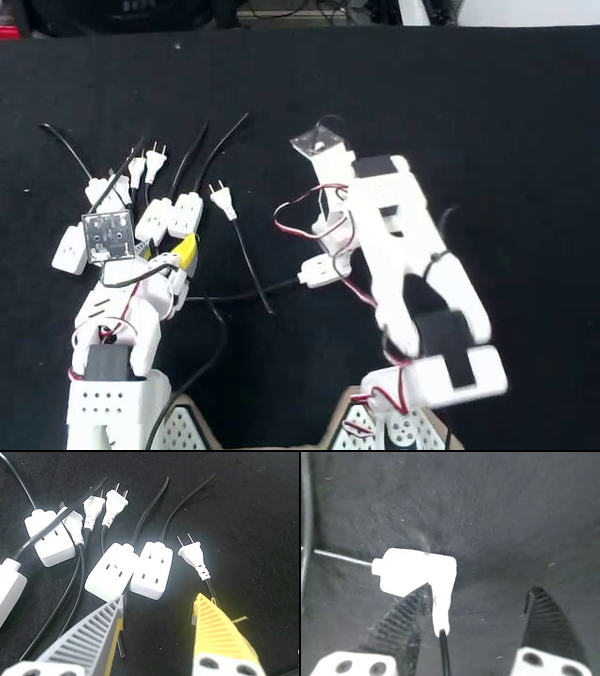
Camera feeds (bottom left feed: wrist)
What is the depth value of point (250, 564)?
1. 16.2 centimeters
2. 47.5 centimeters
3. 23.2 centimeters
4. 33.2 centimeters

3

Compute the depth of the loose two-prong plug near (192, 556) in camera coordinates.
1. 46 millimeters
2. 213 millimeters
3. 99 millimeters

2

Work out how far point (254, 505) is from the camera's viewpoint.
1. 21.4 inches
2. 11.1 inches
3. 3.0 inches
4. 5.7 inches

2

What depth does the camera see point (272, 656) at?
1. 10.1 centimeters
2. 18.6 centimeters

2

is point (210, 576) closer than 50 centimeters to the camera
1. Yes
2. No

1

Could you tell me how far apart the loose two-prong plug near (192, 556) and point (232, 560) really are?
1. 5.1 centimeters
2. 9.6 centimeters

1

